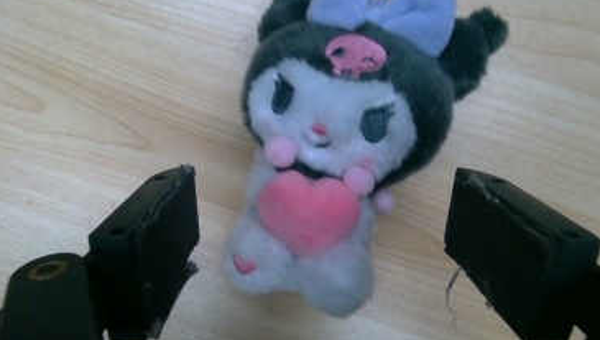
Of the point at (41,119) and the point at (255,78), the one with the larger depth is the point at (41,119).
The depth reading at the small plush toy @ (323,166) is 113 millimetres.
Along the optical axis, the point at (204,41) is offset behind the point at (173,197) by 74 millimetres.
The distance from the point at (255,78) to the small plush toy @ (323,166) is 38 millimetres.
